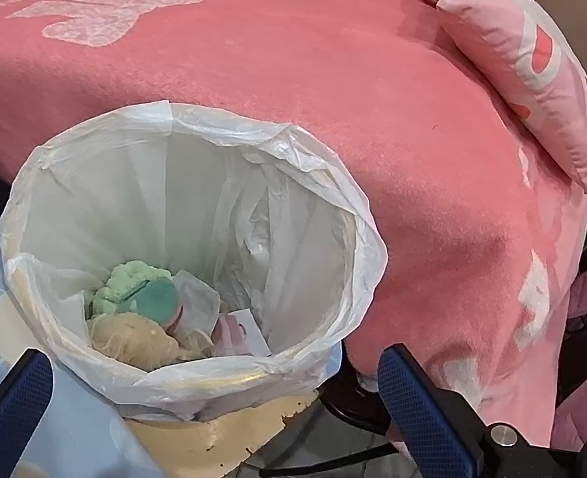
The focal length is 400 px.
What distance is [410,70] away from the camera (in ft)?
1.517

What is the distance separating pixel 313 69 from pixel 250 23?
0.450 ft

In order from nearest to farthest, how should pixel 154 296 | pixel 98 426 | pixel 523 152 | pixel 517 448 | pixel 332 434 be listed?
1. pixel 517 448
2. pixel 98 426
3. pixel 154 296
4. pixel 523 152
5. pixel 332 434

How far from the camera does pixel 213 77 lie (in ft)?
1.167

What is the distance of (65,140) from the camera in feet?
0.871

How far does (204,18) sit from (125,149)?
25.3cm

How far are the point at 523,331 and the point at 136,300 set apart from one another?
379 mm

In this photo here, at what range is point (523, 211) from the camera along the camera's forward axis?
0.349 metres

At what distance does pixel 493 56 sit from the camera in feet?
1.630

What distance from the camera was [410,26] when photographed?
0.604 metres

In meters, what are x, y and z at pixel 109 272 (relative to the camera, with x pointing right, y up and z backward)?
(-0.195, -0.037, -0.397)

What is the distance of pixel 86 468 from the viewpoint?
158 millimetres

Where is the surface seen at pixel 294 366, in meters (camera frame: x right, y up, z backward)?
(0.002, -0.067, -0.208)

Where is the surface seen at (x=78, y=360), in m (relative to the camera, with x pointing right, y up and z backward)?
(-0.106, -0.063, -0.176)

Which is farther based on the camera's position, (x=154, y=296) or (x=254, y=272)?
(x=254, y=272)

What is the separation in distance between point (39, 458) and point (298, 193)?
10.56 inches

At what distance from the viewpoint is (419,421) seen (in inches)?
3.43

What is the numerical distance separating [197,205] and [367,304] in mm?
216

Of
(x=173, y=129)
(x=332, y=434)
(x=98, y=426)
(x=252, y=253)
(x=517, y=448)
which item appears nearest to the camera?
(x=517, y=448)

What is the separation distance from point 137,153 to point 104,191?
0.047 metres

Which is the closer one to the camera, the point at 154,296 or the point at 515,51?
the point at 154,296

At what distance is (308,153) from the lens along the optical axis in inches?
12.50

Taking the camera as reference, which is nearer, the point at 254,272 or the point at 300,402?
the point at 254,272
